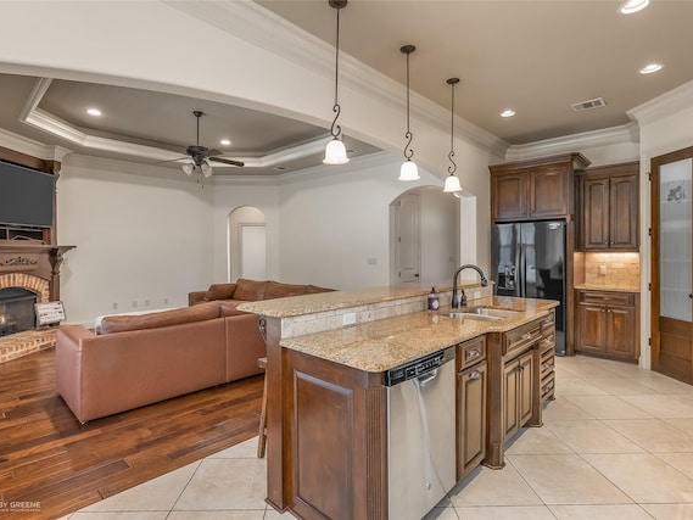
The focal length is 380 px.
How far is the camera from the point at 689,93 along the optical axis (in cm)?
383

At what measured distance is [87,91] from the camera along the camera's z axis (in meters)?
4.16

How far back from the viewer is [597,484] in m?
2.28

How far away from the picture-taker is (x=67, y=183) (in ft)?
20.5

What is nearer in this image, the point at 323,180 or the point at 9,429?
the point at 9,429

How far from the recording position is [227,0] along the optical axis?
233 cm

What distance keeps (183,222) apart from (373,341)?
684 centimetres

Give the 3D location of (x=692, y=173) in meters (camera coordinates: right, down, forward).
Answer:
(3.48, -0.87, 3.89)

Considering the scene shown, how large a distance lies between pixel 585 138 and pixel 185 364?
5.68 meters

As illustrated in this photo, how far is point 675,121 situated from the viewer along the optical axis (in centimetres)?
409

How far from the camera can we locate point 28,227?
5557 millimetres

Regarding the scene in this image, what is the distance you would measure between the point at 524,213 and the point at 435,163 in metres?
1.69

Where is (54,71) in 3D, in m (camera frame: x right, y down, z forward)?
(-1.45, -0.94, 1.89)

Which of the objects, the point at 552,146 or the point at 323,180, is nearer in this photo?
the point at 552,146

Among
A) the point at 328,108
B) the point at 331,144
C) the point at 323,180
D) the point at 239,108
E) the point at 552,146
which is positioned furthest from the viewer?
the point at 323,180

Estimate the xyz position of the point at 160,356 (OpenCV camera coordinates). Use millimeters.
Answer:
(-1655, 853, 3380)

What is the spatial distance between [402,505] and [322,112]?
8.69 ft

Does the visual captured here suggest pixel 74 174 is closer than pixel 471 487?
No

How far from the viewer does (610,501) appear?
83.8 inches

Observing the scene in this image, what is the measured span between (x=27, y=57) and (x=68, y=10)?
32 cm

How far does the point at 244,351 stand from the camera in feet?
13.1

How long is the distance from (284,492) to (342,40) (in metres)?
3.03

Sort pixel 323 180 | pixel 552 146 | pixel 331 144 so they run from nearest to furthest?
pixel 331 144
pixel 552 146
pixel 323 180
